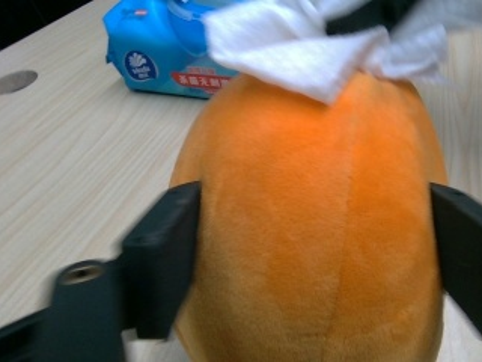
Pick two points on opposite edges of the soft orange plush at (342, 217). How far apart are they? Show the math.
Real size: about 5.8 cm
Endpoints: (202, 217), (431, 217)
Size in the image = 431 - 202 = 229 px
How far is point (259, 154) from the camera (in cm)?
8.0
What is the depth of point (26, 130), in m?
0.29
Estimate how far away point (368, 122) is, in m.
0.08
